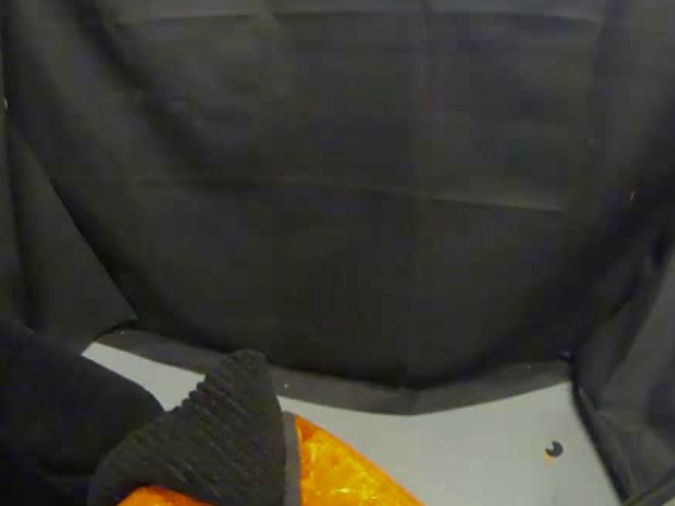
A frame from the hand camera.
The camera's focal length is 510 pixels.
please estimate depth for the spot at (284, 380)
[inches] Return JSON.
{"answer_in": 39.2}
Checking: how far is the spot at (536, 258) from my camera right now in inches? Return JSON.
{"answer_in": 33.9}
Camera-wise, the spot at (507, 239) or the spot at (570, 50), which is closer? Return JSON.
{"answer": "spot at (570, 50)"}
Which is farther from the spot the photo was taken from, the spot at (583, 99) or the spot at (67, 259)? Return JSON.
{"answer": "spot at (67, 259)"}
What's the distance between the spot at (570, 50) and the spot at (507, 239) in inches? Return JSON.
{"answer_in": 15.0}
Depth of the spot at (278, 286) from the viewer in inches? Return JSON.
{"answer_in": 36.5}
The spot at (284, 380) to the spot at (67, 259), how far in inches? Return JSON.
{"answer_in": 21.4}
dist the spot at (583, 99) to the spot at (536, 258) in inches? Return JSON.
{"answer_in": 13.1}
